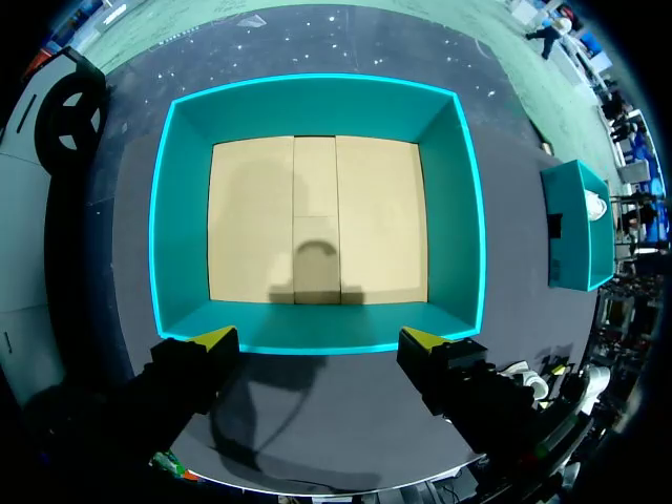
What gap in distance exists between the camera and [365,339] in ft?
0.692

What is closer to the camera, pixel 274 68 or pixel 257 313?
pixel 257 313

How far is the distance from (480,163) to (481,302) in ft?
0.978

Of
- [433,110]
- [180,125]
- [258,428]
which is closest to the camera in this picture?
[180,125]

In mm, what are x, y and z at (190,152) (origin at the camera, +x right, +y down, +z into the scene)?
(-198, -142, 252)

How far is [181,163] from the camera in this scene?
233mm

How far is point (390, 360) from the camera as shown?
1.108 feet

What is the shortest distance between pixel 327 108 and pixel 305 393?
0.450m

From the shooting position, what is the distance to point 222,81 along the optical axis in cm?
31.5

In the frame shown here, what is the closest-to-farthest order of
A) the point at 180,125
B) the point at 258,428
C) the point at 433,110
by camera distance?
the point at 180,125 → the point at 433,110 → the point at 258,428

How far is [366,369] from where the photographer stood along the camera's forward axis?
13.25 inches

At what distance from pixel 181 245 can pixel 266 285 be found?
0.140 metres

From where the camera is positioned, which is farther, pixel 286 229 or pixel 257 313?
pixel 286 229

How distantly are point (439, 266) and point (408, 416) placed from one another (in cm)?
32.0

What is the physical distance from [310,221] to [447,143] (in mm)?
228

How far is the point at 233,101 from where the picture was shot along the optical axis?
217mm

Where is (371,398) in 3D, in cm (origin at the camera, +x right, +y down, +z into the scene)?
(7.8, 26.9, 33.8)

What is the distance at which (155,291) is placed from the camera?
7.51 inches

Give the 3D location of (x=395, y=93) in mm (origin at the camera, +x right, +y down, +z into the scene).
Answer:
(82, -194, 215)

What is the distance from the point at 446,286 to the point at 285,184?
0.917 feet

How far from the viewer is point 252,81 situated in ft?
0.629

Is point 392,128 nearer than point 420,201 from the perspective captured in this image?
Yes

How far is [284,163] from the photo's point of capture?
0.323m
